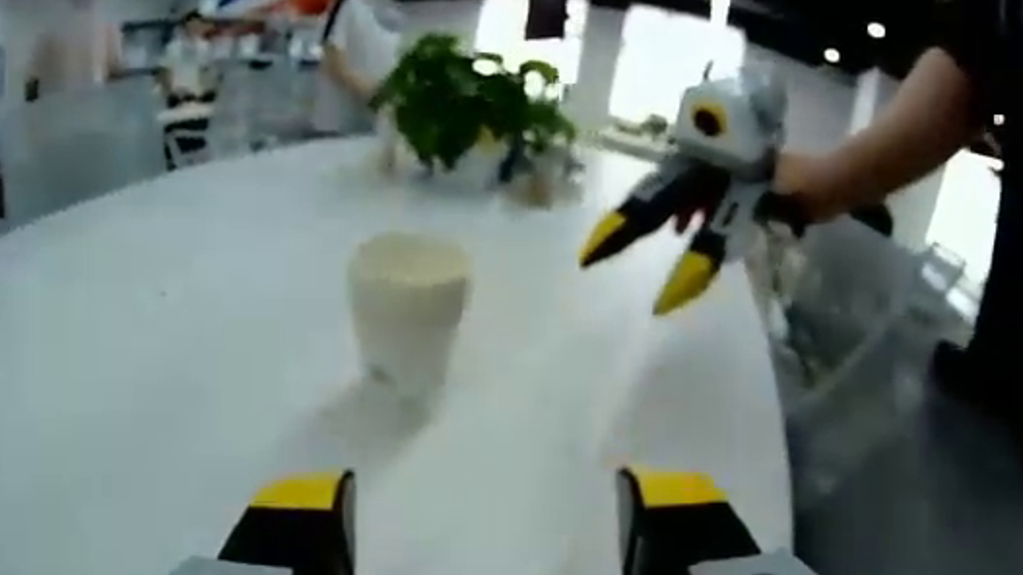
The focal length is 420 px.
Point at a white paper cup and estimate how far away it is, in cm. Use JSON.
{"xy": [406, 276], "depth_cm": 22.1}
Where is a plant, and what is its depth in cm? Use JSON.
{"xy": [449, 96], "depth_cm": 64.1}
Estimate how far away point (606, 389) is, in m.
0.328
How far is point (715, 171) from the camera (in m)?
0.271
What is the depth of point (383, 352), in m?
0.235
